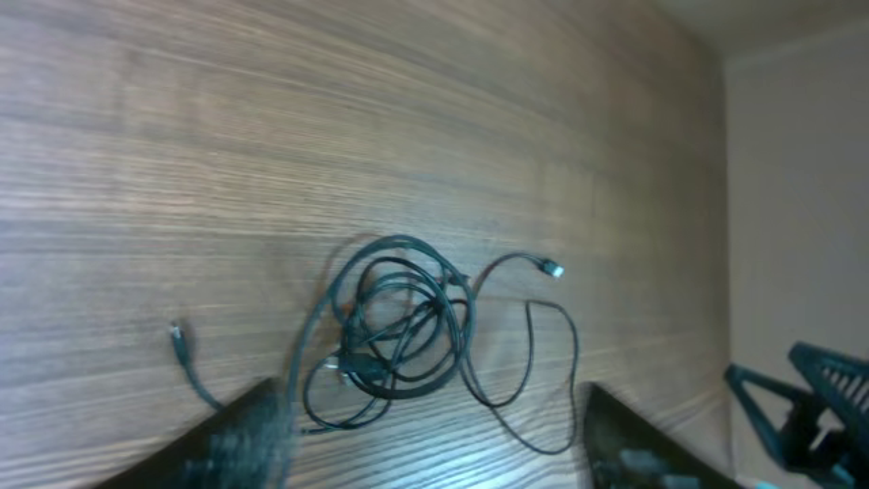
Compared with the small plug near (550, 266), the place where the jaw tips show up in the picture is lower.
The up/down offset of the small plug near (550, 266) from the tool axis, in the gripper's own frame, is 6.2 inches down.
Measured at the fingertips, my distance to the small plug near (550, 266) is 15.9 inches.
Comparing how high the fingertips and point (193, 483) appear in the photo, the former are higher.
